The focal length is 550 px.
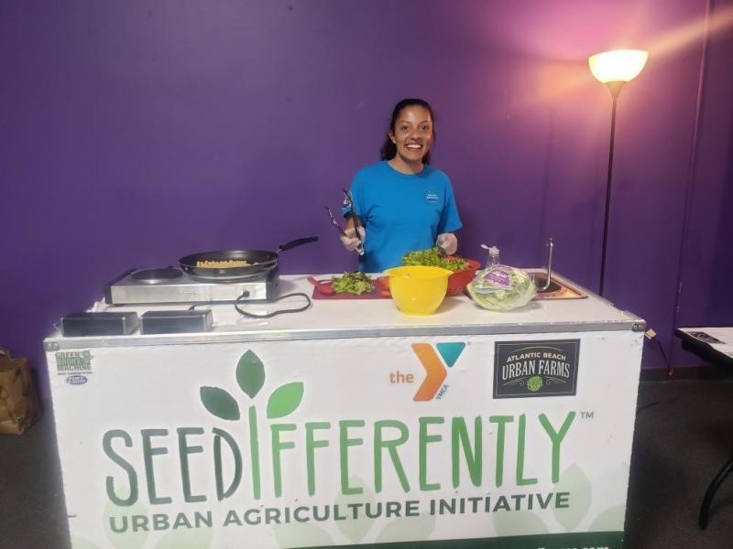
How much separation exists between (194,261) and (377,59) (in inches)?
66.1

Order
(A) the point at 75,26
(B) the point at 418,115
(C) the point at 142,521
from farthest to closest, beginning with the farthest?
(A) the point at 75,26 > (B) the point at 418,115 > (C) the point at 142,521

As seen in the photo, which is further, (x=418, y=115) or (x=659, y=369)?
(x=659, y=369)

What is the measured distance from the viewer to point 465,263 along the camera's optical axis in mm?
1702

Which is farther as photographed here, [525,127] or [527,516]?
[525,127]

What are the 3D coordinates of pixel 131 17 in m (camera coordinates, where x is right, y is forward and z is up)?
(-1.16, 2.71, 1.27)

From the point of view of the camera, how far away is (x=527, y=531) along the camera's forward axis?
5.07 ft

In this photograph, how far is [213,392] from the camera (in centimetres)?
139

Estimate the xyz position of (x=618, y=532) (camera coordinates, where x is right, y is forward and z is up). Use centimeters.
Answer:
(72, 157, -74)

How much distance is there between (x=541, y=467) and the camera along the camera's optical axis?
1.50 metres

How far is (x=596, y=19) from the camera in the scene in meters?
2.96

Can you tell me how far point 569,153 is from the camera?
3.09 m

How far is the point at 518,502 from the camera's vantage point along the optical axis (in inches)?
59.8

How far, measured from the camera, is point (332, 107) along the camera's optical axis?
9.53 feet

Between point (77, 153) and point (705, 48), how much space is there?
340 cm

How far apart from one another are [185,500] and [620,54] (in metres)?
2.60

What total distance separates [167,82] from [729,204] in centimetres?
322

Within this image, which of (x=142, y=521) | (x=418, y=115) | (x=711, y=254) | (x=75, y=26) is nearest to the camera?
(x=142, y=521)

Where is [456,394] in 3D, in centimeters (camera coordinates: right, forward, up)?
(24, 144, -32)

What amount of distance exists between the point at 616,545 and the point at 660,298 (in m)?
2.12

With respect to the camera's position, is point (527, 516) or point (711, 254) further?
point (711, 254)

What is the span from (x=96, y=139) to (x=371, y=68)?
1.46 m

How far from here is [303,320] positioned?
146 cm
